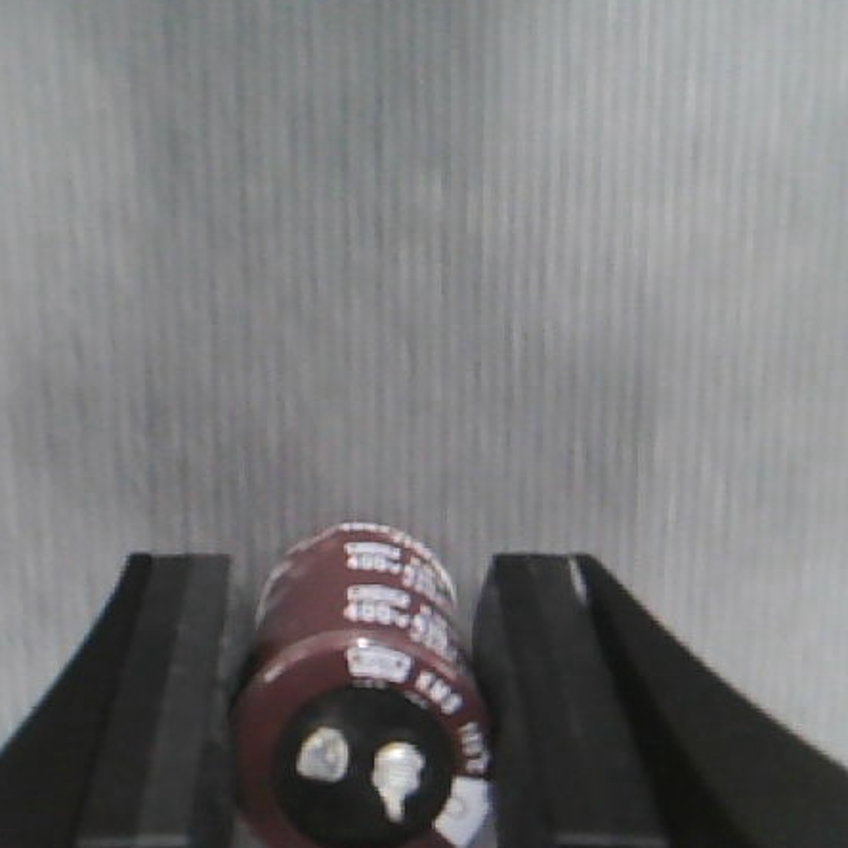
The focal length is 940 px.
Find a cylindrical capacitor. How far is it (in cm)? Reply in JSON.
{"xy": [356, 715], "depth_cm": 9.6}
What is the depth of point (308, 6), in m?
0.123
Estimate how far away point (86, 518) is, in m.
0.131
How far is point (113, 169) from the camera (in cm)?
12.5
